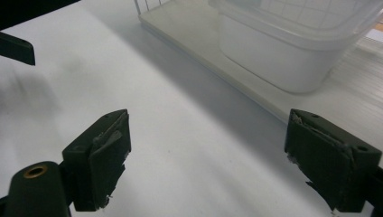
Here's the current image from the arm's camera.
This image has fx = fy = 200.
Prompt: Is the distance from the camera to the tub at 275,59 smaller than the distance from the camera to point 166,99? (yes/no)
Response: yes

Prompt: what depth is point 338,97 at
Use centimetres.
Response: 17.7 centimetres

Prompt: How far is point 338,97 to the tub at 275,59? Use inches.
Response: 2.8 inches

